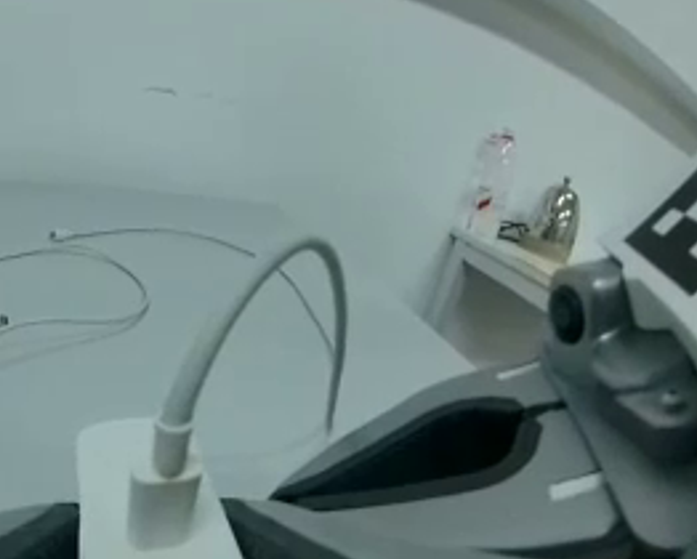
Okay, how far behind the spot at (150, 384) does the spot at (520, 326) sit? Report lengths in centimetres. Answer: 127.1 cm
distance camera the spot at (448, 267)
Report lengths in centimetres. Answer: 131.0 cm
Is it the case that the spot at (57, 339) lies farther from the camera than the spot at (248, 137)? Write 1 for yes and 0 for no. Answer: 0
Length of the straight line joining the spot at (278, 419) and the spot at (102, 350)? Report lengths in centimetres. Answer: 13.8 cm
How far does the spot at (102, 350) lie from the point of view of this shot? Report lengths in centimetres. Answer: 25.1 cm
Estimate the distance between the camera and the spot at (278, 419). Report lengths in centimetres. Answer: 25.3 cm
The spot at (248, 137) and the spot at (150, 384): distance? Report lengths in centimetres. Answer: 85.1 cm
